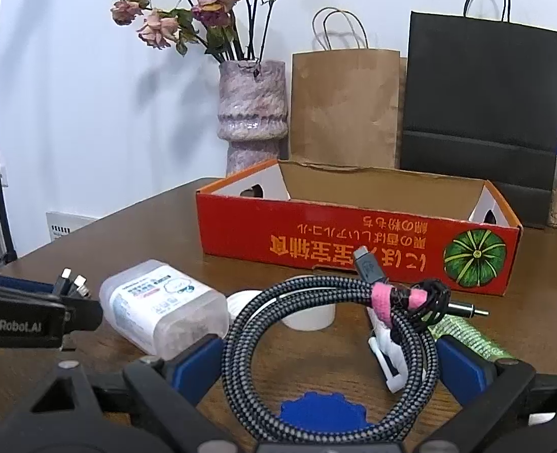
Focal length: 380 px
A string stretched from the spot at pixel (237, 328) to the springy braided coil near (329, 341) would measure fourteen centimetres.
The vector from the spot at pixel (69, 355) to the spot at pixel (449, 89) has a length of fifty-nine centimetres.
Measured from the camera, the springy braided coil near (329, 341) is twenty-seven centimetres away.
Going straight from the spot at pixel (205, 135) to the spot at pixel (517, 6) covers seventy-one centimetres.
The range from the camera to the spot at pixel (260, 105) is sixty-five centimetres.
